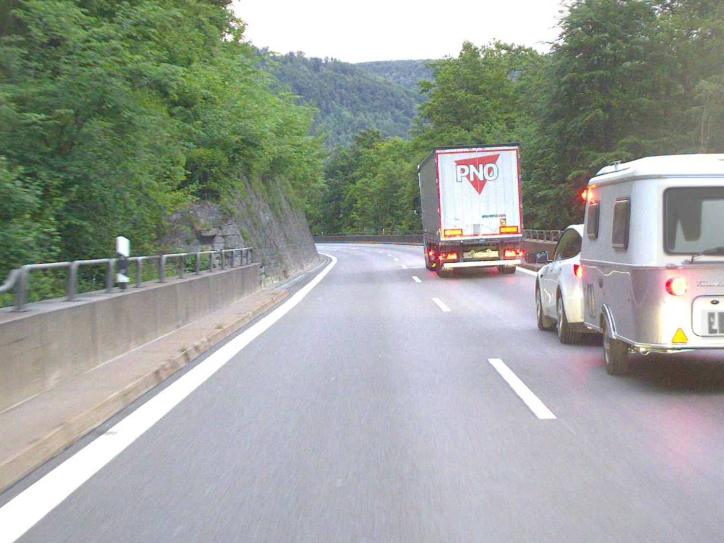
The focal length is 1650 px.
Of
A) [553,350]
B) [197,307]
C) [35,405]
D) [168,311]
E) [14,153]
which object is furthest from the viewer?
[14,153]

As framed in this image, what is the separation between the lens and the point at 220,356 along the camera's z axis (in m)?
20.6

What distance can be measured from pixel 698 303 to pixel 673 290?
25 cm

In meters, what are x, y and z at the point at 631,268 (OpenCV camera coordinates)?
(2.66, -0.03, 16.27)

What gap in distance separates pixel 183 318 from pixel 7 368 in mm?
10959

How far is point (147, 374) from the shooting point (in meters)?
16.5

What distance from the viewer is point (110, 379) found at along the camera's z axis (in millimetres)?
16028

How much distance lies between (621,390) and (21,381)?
5.83 m

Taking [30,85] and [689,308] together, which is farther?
[30,85]

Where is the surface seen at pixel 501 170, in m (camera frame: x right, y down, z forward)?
(4.12, -2.97, 48.82)

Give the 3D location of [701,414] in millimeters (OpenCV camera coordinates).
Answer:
(2807, 1179, 13653)

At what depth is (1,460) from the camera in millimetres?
10285

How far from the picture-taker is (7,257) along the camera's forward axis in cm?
3251

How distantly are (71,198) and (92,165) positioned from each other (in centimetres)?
133

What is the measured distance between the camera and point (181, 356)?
19.0 metres

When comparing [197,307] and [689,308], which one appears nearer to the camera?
[689,308]

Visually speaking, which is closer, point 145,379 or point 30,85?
point 145,379

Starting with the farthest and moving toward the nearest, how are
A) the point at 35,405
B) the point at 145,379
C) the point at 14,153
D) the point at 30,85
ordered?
1. the point at 30,85
2. the point at 14,153
3. the point at 145,379
4. the point at 35,405

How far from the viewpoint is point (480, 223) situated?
160 ft

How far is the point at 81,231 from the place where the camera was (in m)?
35.9

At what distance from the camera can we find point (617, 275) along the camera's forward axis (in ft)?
57.2

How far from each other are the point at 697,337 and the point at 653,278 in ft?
2.58

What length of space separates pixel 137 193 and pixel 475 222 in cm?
1577
